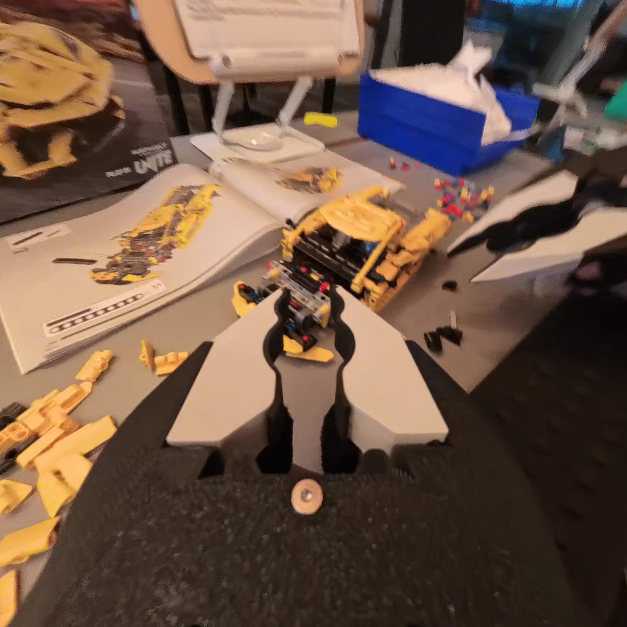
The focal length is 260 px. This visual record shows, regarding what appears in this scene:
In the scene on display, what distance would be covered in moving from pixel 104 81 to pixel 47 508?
0.421 metres

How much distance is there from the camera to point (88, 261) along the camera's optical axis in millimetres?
273

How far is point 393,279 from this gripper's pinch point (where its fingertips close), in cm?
12.4

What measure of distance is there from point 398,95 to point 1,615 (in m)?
0.725

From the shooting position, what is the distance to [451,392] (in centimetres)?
7.5

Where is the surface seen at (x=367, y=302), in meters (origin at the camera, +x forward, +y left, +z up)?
(0.242, -0.049, 0.010)

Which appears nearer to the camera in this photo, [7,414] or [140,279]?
[7,414]

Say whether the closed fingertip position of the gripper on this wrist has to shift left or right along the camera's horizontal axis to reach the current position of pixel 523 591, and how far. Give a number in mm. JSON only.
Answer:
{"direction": "right", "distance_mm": 31}

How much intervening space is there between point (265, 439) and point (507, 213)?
0.247 m

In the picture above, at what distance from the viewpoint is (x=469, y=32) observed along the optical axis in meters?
3.834

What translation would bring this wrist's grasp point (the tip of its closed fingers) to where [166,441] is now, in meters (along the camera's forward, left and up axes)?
(-0.090, 0.035, -0.045)

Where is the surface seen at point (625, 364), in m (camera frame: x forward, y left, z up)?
(0.215, -0.255, -0.041)

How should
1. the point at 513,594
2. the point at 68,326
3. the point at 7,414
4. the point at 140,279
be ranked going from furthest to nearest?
the point at 140,279 → the point at 68,326 → the point at 7,414 → the point at 513,594

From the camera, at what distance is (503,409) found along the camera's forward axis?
187 mm

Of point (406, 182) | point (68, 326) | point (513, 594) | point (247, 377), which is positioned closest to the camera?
point (513, 594)

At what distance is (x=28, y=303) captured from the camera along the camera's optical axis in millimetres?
233

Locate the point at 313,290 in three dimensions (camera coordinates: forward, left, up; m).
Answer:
(0.237, 0.000, 0.021)

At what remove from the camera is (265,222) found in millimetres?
299

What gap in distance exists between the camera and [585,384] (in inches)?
7.93

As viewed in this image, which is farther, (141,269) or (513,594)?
(141,269)

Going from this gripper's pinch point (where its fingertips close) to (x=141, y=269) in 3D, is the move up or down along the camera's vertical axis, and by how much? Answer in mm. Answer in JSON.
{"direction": "up", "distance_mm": 31}

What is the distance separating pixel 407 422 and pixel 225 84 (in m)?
0.506

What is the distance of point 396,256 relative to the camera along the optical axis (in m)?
0.255

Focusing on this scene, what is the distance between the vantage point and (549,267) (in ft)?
0.602

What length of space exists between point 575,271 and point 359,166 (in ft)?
1.280

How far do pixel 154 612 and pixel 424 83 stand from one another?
0.754m

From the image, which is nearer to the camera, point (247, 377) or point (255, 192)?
point (247, 377)
